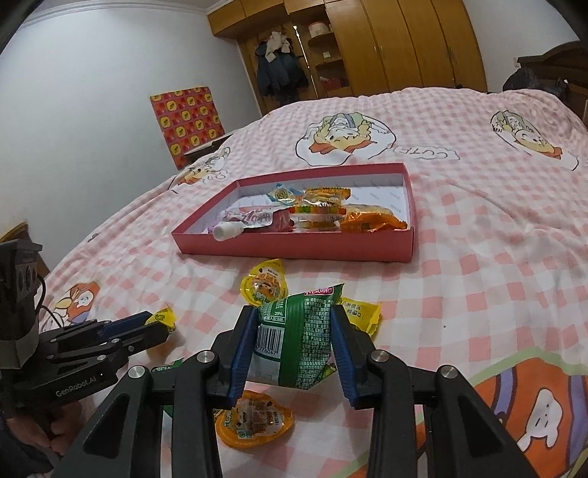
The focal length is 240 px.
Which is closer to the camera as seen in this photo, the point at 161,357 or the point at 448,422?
the point at 448,422

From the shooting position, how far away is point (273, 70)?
250.9cm

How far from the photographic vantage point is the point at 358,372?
68 mm

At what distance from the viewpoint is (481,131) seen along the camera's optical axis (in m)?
0.424

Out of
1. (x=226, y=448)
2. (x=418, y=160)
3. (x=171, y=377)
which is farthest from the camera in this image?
(x=418, y=160)

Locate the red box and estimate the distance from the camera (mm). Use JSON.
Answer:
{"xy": [294, 250], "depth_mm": 217}

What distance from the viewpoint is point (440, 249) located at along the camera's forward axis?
6.93 inches

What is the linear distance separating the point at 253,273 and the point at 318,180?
0.209 meters

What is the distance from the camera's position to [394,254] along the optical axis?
7.15 inches

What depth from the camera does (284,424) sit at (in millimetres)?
99

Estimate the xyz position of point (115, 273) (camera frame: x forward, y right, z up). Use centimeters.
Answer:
(28.9, -27.9, -5.0)

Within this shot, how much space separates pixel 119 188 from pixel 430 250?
1942 mm

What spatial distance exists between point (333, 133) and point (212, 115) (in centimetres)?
230.5

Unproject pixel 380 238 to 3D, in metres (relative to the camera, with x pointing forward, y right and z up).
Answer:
(0.176, 0.067, 0.001)

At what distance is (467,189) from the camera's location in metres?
0.239

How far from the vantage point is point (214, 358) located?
73 mm

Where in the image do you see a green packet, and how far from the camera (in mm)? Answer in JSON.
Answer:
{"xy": [298, 340], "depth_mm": 108}

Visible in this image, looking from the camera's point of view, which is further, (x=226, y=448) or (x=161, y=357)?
(x=161, y=357)

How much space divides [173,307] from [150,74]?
2383 mm

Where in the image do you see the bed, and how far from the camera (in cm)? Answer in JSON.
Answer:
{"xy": [486, 238], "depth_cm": 16.3}
